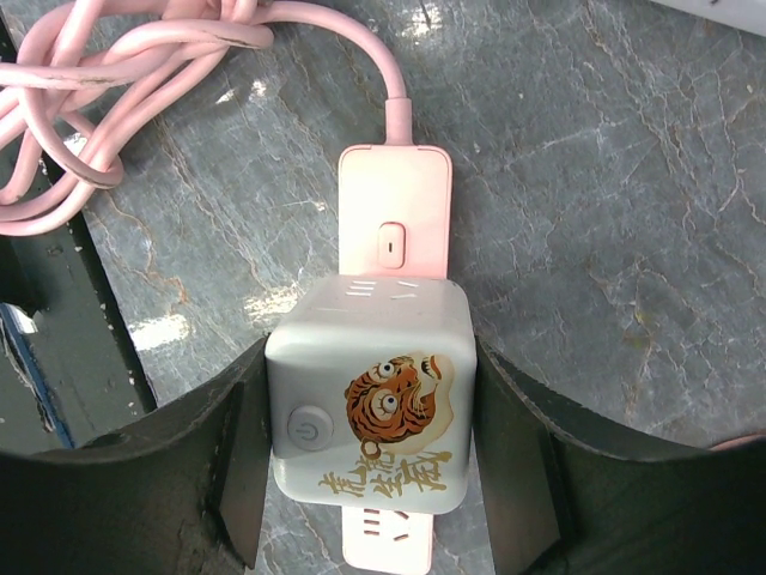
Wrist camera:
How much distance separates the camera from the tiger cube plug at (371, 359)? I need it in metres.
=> 0.120 m
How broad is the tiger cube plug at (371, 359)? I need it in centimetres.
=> 5.4 cm
